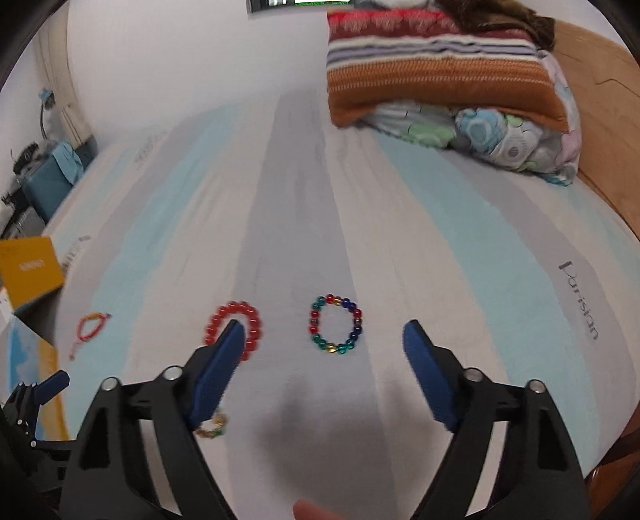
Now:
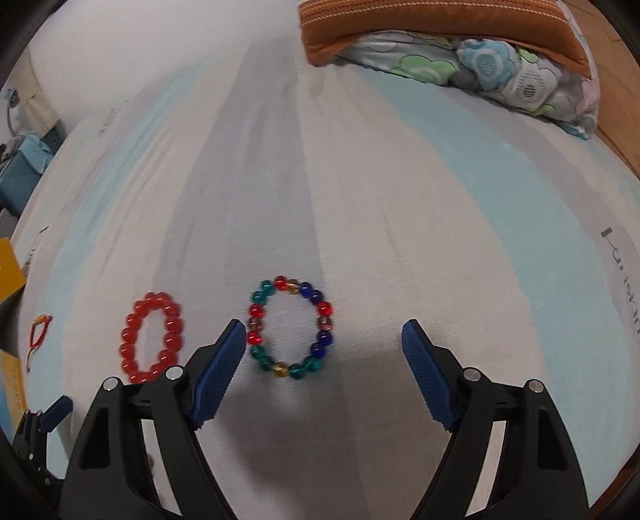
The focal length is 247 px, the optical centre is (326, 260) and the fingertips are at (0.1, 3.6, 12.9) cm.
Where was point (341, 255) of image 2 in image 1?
[367, 284]
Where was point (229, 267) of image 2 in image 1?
[295, 287]
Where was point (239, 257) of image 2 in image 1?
[301, 282]
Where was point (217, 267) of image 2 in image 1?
[285, 288]
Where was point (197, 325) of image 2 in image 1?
[273, 325]
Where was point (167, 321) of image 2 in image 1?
[251, 320]
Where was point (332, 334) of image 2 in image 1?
[363, 333]
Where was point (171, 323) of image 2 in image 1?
[255, 321]
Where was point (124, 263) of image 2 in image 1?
[200, 278]
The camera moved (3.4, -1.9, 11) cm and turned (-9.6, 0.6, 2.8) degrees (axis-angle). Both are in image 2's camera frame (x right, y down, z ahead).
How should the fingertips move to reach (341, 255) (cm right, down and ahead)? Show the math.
In image 1: (367, 284)
Lens distortion: small
Corrected for the turn = (367, 284) rotated by (9.6, -0.6, -2.8) degrees = (364, 241)
Disparity in x = 364 - 341 = 23 px
Pixels from centre = 364 - 326 = 38 px
Depth = (focal length · move right - pixels from centre · move ahead) / disparity = (247 · 3.4 - 38 · 11) / 23 = (839.8 - 418) / 23 = 421.8 / 23 = 18.3 cm
Right of the camera = (x - centre x) · depth / focal length = (341 - 326) · 18.3 / 247 = 1.1 cm
Down from the camera = (y - centre y) · depth / focal length = (255 - 260) · 18.3 / 247 = -0.4 cm
From the fingertips = (right, down, depth) - fingertips = (1.1, -0.4, 18.3) - (0.1, 3.6, 12.9) = (1.0, -4.0, 5.4) cm
Between the fingers? no
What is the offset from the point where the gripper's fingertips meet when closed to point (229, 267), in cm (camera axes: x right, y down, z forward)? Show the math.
In image 1: (295, 287)
Lens distortion: small
Corrected for the turn = (295, 287) rotated by (9.6, -0.6, -2.8) degrees = (293, 247)
Disparity in x = 293 - 229 = 64 px
Pixels from centre = 293 - 326 = -33 px
Depth = (focal length · move right - pixels from centre · move ahead) / disparity = (247 · 3.4 - (-33) · 11) / 64 = (839.8 - (-363)) / 64 = 1202.8 / 64 = 18.8 cm
Right of the camera ≈ -7.8 cm
Down from the camera ≈ 0.5 cm
From the fingertips = (right, down, depth) - fingertips = (-7.8, 0.5, 18.8) - (0.1, 3.6, 12.9) = (-7.9, -3.1, 5.9) cm
Between the fingers? no
